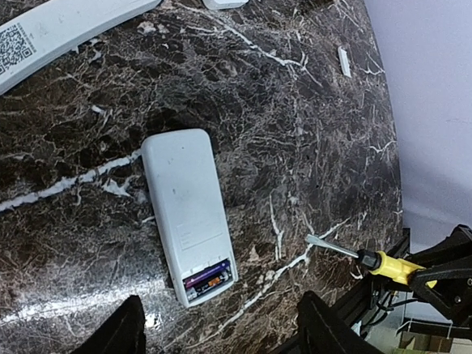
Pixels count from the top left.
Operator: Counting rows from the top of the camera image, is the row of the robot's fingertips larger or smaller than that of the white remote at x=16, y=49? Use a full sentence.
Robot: The row number is larger for the robot's fingertips.
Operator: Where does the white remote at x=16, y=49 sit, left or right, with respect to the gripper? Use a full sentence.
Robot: The white remote at x=16, y=49 lies to the gripper's left.
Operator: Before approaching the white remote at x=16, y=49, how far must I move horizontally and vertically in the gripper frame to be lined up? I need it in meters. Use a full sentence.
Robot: To center the white remote at x=16, y=49 on the tool axis, the gripper moves 0.121 m left and 0.096 m up.
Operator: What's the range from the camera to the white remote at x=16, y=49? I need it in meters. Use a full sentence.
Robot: The distance between the camera and the white remote at x=16, y=49 comes out to 0.126 m.
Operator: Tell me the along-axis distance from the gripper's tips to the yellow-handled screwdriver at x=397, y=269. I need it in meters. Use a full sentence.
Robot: Depth-wise, along the approach, the yellow-handled screwdriver at x=397, y=269 lies in front of the fingers by 0.063 m.
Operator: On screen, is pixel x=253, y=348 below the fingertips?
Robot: Yes.
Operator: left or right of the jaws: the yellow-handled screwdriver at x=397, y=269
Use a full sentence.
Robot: To grasp the yellow-handled screwdriver at x=397, y=269, the jaws have to slide right.
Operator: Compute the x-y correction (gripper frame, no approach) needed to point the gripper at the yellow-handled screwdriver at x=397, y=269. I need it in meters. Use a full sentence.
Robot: To line the gripper up with the yellow-handled screwdriver at x=397, y=269 in its own frame, it should move 0.140 m right and 0.062 m down.
